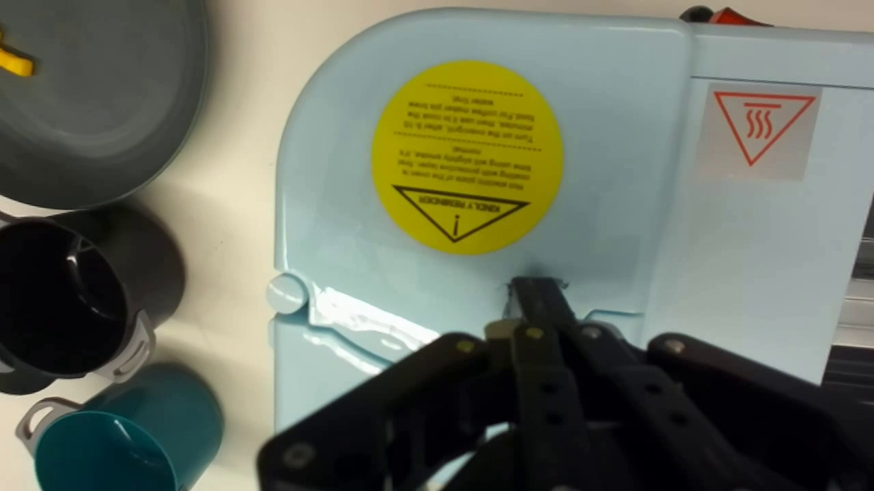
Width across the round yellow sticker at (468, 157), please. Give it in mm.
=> 66 millimetres
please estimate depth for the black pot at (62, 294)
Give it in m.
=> 0.409 metres
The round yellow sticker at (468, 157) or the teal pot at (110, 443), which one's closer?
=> the round yellow sticker
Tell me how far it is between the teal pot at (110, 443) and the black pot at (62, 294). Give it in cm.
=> 13.8 centimetres
